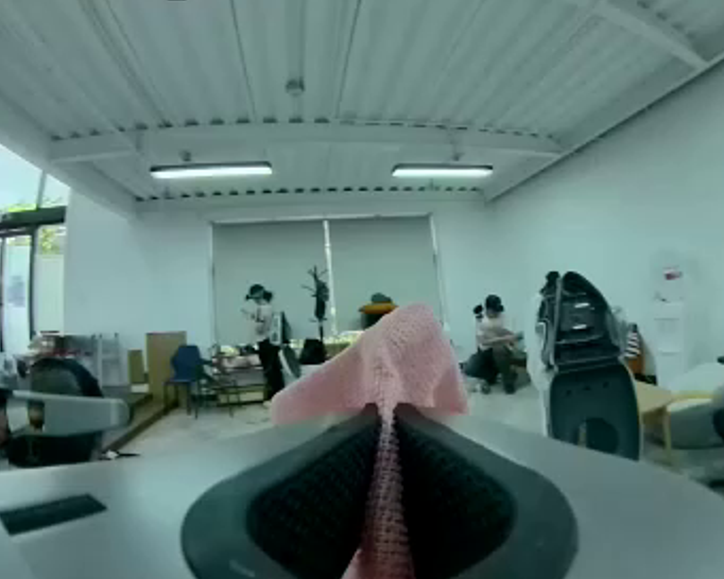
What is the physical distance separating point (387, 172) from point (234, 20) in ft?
9.070

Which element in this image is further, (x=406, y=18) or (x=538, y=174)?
(x=538, y=174)

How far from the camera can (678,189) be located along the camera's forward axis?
192.3 cm

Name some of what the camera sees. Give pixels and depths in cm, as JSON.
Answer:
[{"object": "pink cloth", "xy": [389, 367], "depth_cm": 11.4}]

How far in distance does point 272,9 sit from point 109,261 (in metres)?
3.851

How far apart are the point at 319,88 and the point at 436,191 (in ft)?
9.302

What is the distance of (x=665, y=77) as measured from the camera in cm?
166.4

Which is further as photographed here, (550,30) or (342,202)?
(342,202)

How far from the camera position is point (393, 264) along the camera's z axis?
4590 millimetres

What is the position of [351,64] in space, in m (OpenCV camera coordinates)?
(-0.102, -1.602, 1.950)

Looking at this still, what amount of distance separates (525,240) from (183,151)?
14.271 feet

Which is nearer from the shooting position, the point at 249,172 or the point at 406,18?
the point at 406,18

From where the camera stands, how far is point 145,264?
3.833 meters

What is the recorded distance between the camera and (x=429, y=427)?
0.318 ft

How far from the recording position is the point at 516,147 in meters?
3.079

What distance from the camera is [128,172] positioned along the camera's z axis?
306.1 cm

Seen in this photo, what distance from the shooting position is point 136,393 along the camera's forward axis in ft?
11.330

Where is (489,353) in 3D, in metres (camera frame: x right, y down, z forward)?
(1.473, 0.770, 3.560)
